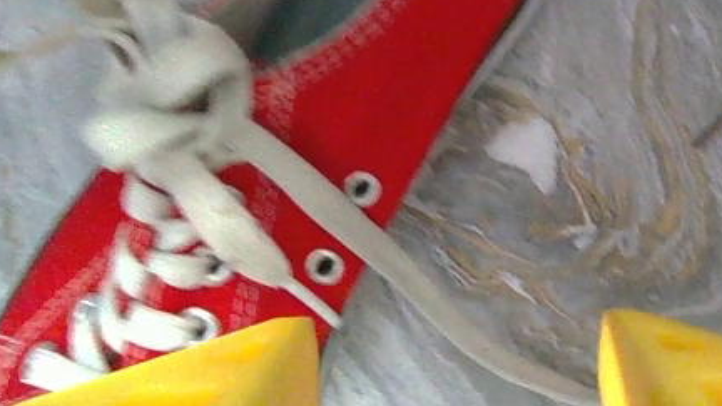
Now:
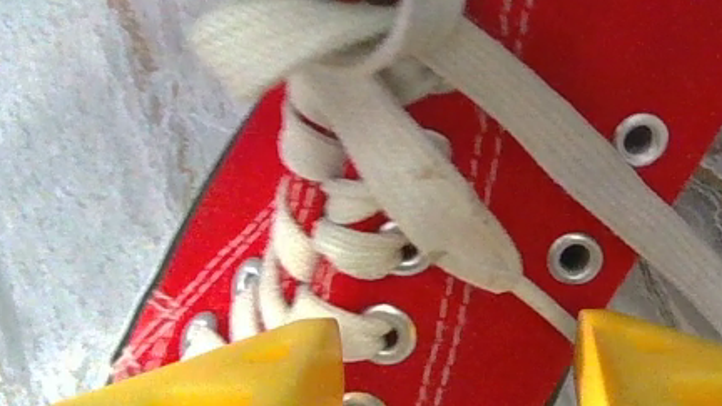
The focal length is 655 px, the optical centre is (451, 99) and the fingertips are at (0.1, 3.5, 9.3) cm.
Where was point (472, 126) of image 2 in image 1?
[256, 183]
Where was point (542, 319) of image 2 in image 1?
[307, 307]
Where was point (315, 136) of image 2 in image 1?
[151, 193]
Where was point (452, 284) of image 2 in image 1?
[244, 287]
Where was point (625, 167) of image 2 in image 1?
[354, 207]
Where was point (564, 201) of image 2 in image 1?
[316, 229]
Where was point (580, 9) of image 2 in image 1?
[323, 112]
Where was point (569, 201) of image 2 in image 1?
[319, 229]
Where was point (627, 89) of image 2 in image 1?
[351, 159]
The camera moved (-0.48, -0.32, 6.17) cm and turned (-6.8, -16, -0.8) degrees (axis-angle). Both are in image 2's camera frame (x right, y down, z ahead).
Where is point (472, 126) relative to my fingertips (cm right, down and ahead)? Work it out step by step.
Same point in image 1: (256, 183)
Lens distortion: small, but there's too little parallax to triangulate reliably
Estimated depth ≈ 8.9 cm
Right of the camera = (x - centre x) × depth / focal length = (472 - 451) × 8.9 / 655 = 0.3 cm
Down from the camera = (y - centre y) × depth / focal length = (126 - 99) × 8.9 / 655 = 0.4 cm
From the fingertips = (right, down, depth) - fingertips = (0.3, 0.4, 8.9) - (0.1, 3.5, 9.3) = (0.2, -3.1, -0.4) cm
Between the fingers? no
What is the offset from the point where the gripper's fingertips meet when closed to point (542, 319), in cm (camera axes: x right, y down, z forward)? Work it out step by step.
Same point in image 1: (307, 307)
Lens distortion: small
With the camera's turn undone = (307, 307) rotated by (6.8, 16, 0.8) degrees = (492, 220)
Parallax in y = 220 - 319 = -99 px
Pixels from centre = 220 - 99 = 121 px
Depth = (focal length × move down - pixels from centre × move ahead) / parallax = (655 × (-0.32) - 121 × 6.17) / (-99) = (-209.6 - 746.57) / (-99) = -956.17 / (-99) = 9.7 cm
Right of the camera = (x - centre x) × depth / focal length = (542 - 451) × 9.7 / 655 = 1.3 cm
Down from the camera = (y - centre y) × depth / focal length = (319 - 99) × 9.7 / 655 = 3.3 cm
From the fingertips = (right, down, depth) - fingertips = (1.3, 3.3, 9.7) - (0.1, 3.5, 9.3) = (1.2, -0.2, 0.4) cm
Between the fingers? yes
